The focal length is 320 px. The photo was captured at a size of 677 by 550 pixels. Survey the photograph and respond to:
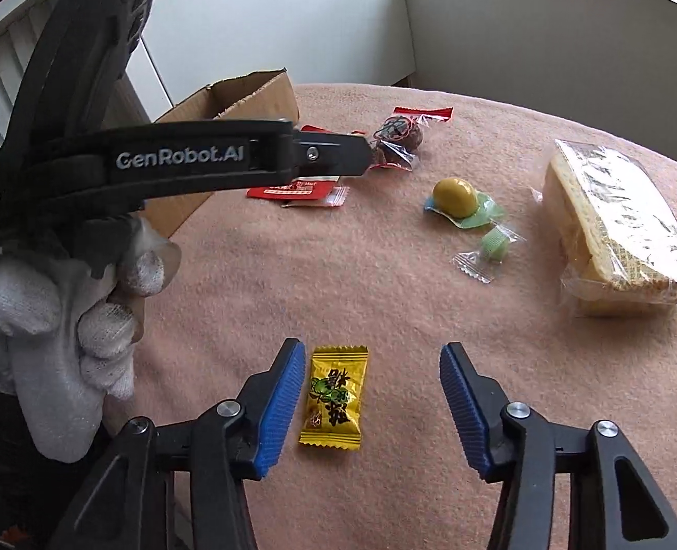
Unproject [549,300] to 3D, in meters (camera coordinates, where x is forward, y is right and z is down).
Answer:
(0.137, 0.107, 0.014)

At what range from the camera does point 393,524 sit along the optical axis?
0.319ft

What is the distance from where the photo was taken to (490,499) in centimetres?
9.2

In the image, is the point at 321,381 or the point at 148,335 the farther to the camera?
the point at 148,335

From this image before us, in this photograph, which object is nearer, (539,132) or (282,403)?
(282,403)

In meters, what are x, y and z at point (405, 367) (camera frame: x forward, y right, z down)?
(0.139, 0.030, 0.042)

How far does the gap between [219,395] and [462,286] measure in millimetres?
140

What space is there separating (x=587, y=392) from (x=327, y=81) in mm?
626

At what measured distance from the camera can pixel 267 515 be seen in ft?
0.360

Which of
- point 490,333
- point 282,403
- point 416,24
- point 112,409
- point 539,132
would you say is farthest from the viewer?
point 416,24

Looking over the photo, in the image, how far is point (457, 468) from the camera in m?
0.105

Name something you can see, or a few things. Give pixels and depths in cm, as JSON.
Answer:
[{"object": "small yellow packet", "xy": [333, 397], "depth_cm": 12.9}, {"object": "small green candy", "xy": [495, 247], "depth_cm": 15.6}]

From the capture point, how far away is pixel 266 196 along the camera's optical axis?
0.247 m

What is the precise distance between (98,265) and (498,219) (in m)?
0.209

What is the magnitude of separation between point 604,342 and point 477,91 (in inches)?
29.81

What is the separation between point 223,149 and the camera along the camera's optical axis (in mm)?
78

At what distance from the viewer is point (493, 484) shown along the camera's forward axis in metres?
0.096

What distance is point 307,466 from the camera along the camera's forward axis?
0.121 meters
